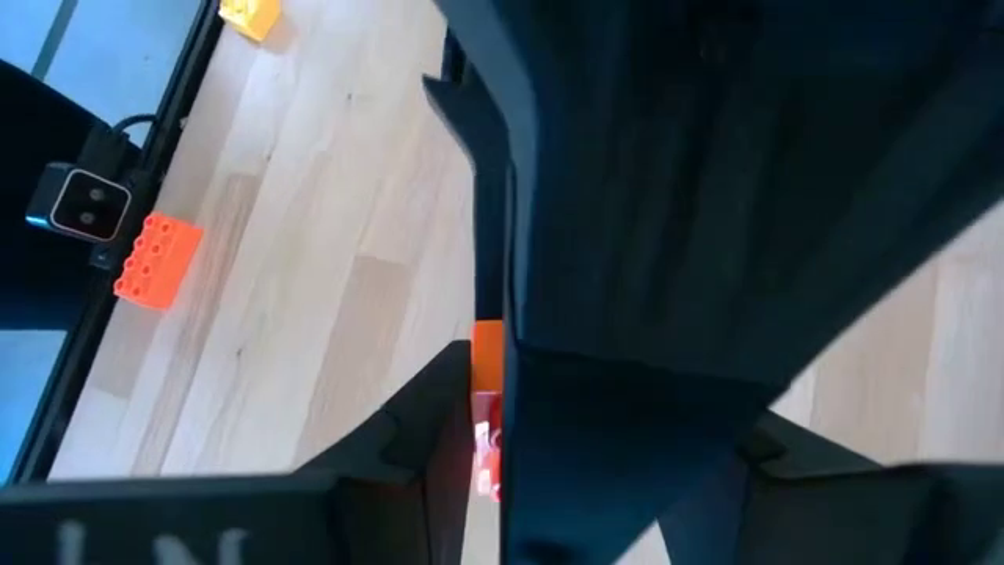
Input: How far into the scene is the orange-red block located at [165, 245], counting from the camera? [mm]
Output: 359
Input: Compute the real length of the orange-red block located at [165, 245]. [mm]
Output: 63
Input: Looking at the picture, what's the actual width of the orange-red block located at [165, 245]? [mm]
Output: 37
